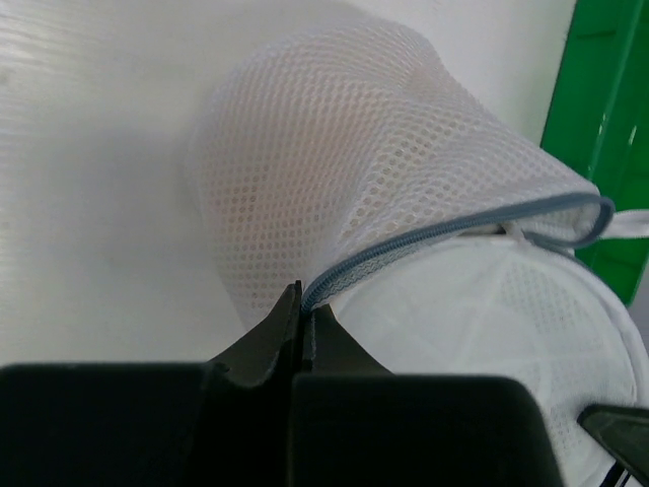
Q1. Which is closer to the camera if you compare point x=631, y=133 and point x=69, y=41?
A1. point x=69, y=41

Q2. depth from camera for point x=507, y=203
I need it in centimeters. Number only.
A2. 12.9

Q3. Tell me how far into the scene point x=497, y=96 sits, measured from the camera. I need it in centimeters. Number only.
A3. 37.0

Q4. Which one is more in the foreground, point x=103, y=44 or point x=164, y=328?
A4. point x=103, y=44

